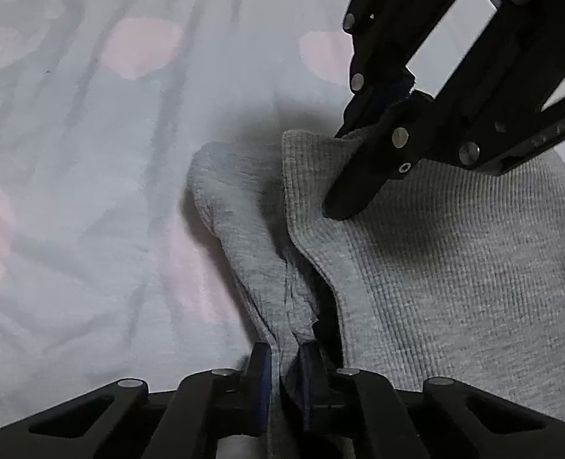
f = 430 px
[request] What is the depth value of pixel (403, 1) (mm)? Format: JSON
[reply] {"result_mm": 163}
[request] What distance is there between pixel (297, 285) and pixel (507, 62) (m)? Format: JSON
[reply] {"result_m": 0.12}
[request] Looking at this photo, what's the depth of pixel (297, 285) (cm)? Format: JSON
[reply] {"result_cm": 17}
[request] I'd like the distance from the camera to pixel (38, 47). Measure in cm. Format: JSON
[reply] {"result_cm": 27}
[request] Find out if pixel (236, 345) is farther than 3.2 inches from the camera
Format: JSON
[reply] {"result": true}
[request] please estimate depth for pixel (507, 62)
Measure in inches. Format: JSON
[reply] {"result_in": 5}
